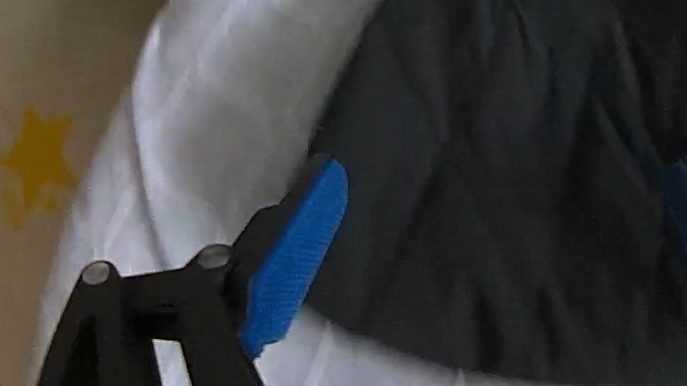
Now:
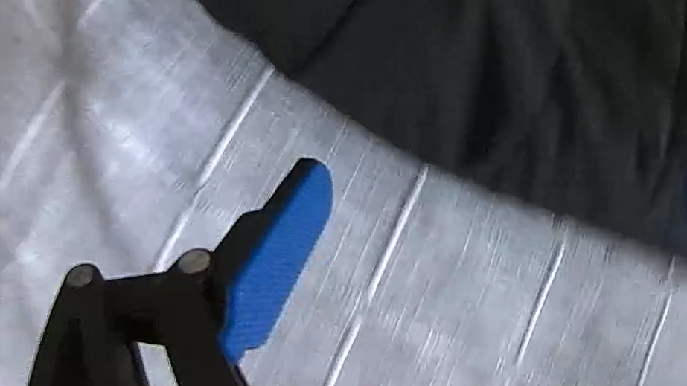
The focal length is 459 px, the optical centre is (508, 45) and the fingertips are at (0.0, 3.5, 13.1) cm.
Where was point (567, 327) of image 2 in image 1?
out of view
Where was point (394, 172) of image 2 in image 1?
[441, 380]
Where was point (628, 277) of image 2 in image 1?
out of view
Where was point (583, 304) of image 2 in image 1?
out of view
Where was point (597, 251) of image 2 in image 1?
out of view
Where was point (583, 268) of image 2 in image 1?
out of view
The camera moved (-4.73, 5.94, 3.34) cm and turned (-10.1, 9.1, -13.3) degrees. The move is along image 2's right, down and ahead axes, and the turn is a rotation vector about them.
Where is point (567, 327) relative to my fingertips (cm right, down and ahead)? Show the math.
Same point in image 1: out of view, so can't triangulate
Depth by eye ≈ 15.1 cm
Right of the camera ≈ 2.3 cm
Down from the camera ≈ 10.8 cm
From the fingertips = (right, down, depth) - fingertips = (2.3, 10.8, 15.1) - (0.0, 3.5, 13.1) = (2.3, 7.3, 2.0) cm
Between the fingers? no
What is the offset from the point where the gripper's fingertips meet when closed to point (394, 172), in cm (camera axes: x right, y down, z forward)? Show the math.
Same point in image 1: (441, 380)
Lens distortion: too large to triangulate
Depth by eye ≈ 14.0 cm
Right of the camera ≈ -3.6 cm
Down from the camera ≈ 4.1 cm
From the fingertips = (right, down, depth) - fingertips = (-3.6, 4.1, 14.0) - (0.0, 3.5, 13.1) = (-3.6, 0.6, 0.9) cm
Between the fingers? maybe
